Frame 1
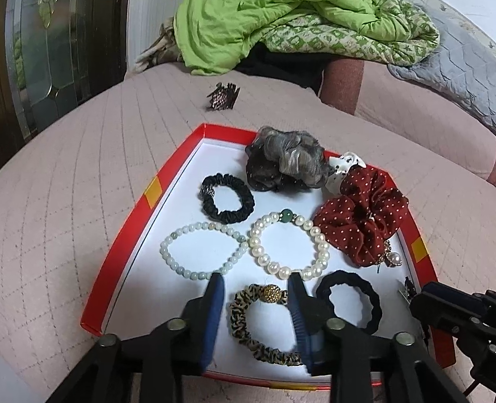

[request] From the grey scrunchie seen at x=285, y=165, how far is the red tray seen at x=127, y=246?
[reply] 144 mm.
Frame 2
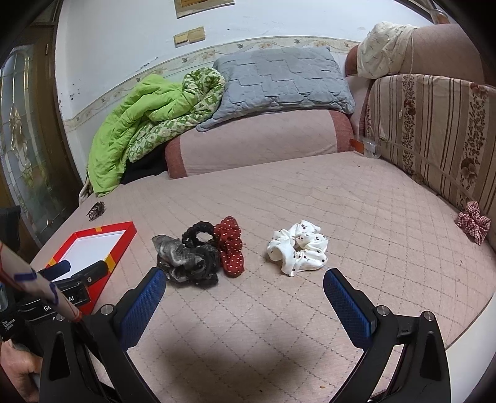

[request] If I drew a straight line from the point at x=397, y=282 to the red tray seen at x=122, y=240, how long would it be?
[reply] 510 mm.
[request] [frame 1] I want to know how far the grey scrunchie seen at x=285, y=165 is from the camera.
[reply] 199 mm.
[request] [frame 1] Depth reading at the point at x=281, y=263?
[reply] 175 mm.
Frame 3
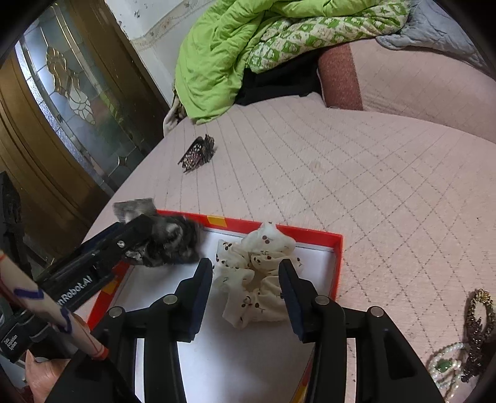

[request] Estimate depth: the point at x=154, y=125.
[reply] 893 mm.
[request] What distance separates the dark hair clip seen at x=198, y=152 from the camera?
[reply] 350 mm.
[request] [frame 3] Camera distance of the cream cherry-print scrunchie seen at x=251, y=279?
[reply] 141 mm.
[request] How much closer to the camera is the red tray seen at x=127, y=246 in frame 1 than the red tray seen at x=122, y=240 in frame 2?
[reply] 202 mm.
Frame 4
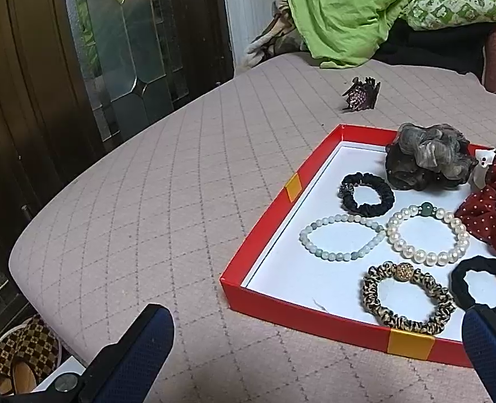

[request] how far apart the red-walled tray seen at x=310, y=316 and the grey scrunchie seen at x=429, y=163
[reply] 174 mm.
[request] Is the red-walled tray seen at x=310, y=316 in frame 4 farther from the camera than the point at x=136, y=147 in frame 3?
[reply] No.
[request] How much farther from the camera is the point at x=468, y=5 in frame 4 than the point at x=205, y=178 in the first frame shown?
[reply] 304 mm.
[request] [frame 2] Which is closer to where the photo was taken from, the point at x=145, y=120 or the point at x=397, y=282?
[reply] The point at x=397, y=282.
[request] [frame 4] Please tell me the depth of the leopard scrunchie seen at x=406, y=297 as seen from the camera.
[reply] 207 mm.
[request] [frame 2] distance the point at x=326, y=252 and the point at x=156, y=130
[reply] 787 mm.
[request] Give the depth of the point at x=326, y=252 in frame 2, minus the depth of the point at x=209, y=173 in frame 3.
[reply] -63 mm.
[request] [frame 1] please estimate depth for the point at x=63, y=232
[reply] 170 mm.
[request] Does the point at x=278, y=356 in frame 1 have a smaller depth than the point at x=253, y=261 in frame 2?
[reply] Yes.
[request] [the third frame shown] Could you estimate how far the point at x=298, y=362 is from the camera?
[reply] 113 mm.
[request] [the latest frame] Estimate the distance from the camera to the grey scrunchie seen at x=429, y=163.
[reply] 268 mm.
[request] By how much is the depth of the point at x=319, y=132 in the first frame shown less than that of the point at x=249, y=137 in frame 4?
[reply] 69 mm.
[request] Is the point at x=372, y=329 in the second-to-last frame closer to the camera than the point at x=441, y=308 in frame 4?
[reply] Yes.
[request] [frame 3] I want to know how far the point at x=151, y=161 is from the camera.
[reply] 510 mm.
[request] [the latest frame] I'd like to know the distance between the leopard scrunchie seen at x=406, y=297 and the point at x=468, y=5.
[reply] 677 mm.
